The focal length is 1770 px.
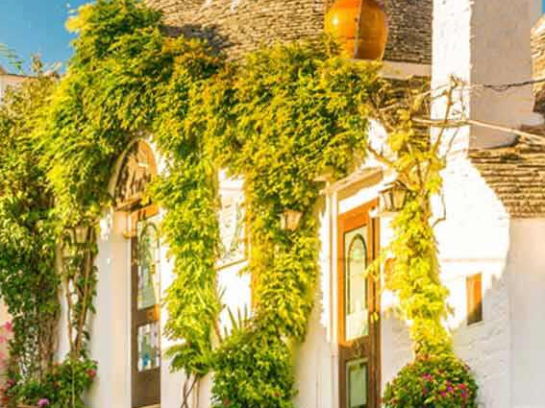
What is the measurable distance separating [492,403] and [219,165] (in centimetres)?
492

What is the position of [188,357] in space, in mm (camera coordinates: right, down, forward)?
(-870, 1600, 18417)

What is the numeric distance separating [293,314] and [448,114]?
2.80 metres

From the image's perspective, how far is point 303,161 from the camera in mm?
17049

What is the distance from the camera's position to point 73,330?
22.0 m

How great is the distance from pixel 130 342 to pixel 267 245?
4318mm

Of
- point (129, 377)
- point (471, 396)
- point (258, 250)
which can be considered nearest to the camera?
point (471, 396)

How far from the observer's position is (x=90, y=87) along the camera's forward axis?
20974 millimetres

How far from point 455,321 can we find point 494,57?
236 centimetres

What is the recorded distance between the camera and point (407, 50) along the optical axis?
19862mm

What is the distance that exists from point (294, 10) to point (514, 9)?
15.8ft

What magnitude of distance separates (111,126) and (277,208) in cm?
380

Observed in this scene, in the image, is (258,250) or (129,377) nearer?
(258,250)

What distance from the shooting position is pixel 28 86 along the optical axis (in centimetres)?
2361

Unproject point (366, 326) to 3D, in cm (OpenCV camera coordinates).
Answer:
(88, 115, 1661)

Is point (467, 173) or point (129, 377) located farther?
point (129, 377)

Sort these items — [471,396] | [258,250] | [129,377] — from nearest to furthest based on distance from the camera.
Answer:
[471,396] < [258,250] < [129,377]

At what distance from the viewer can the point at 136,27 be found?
20769 millimetres

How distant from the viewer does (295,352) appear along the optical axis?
17.6 m

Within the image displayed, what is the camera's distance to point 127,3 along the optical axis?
20856mm

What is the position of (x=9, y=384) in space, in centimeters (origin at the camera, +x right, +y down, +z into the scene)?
(-342, 235, 2293)

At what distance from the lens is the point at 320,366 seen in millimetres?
17275
